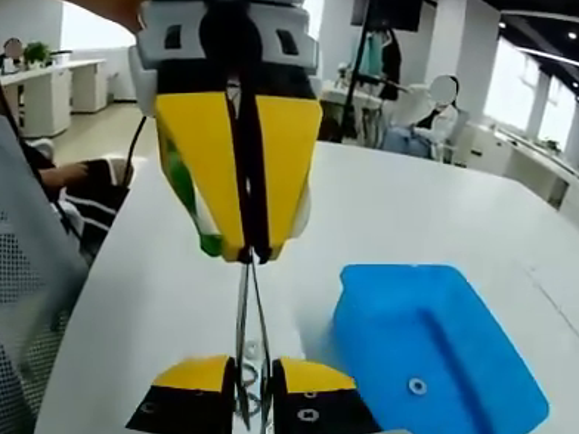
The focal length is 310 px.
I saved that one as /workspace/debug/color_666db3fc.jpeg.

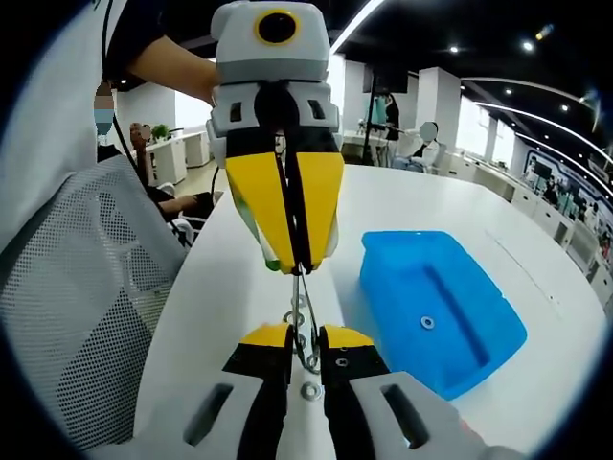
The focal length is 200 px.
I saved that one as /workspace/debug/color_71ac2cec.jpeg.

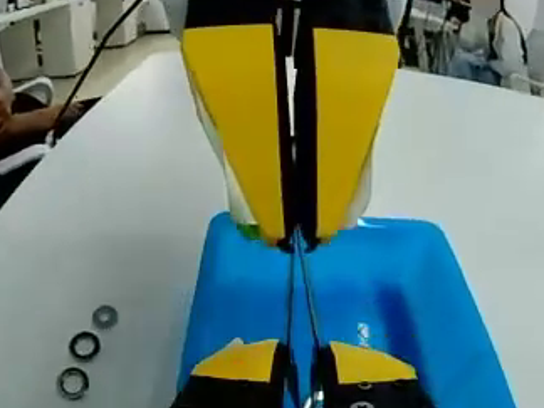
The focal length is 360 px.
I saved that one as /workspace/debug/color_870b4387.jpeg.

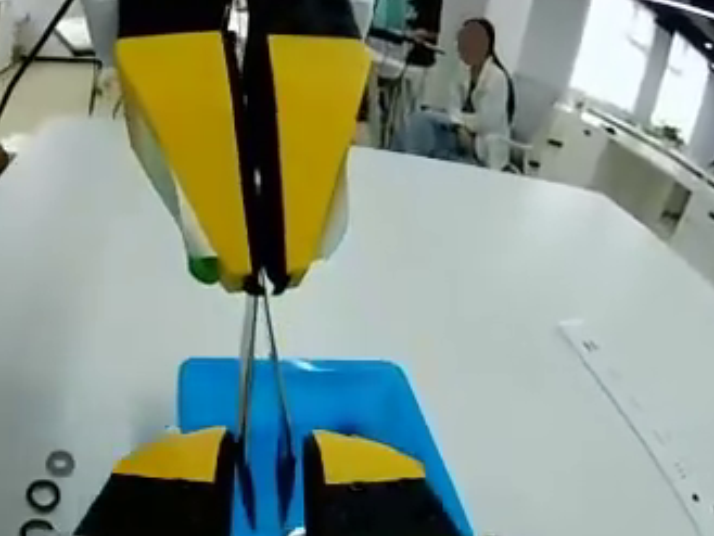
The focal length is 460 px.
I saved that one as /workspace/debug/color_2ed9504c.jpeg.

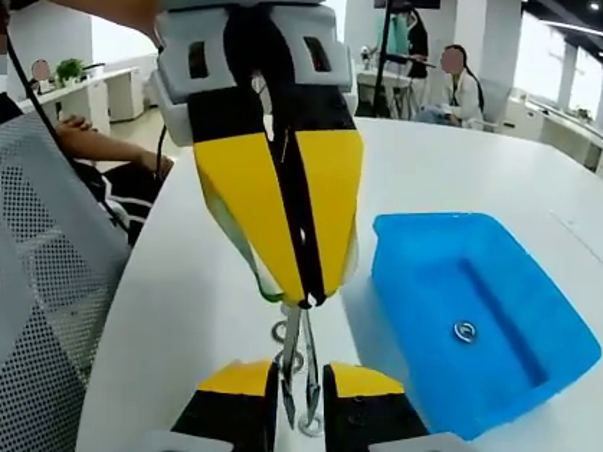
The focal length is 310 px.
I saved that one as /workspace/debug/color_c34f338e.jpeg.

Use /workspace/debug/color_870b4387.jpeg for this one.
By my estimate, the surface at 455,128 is 42 cm from the camera.
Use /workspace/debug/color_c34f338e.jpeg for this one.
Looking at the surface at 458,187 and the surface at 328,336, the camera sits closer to the surface at 328,336.
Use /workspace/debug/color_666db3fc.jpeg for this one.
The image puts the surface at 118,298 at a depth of 22 cm.
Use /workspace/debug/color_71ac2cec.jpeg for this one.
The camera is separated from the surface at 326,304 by 18 cm.
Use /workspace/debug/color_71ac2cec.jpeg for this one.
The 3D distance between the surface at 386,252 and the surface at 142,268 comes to 28 cm.
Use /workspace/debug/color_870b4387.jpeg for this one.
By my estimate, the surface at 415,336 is 17 cm from the camera.
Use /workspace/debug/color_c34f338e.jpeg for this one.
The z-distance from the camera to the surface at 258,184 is 9 cm.
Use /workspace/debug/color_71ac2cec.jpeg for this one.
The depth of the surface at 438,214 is 38 cm.
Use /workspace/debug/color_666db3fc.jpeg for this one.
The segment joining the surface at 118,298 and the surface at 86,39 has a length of 480 cm.
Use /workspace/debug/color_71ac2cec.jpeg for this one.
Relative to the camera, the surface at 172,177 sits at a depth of 264 cm.
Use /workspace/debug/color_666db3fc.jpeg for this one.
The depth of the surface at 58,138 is 241 cm.
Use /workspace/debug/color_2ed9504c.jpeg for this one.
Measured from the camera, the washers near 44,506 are 16 cm away.
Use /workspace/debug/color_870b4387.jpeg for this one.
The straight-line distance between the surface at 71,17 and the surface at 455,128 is 330 cm.
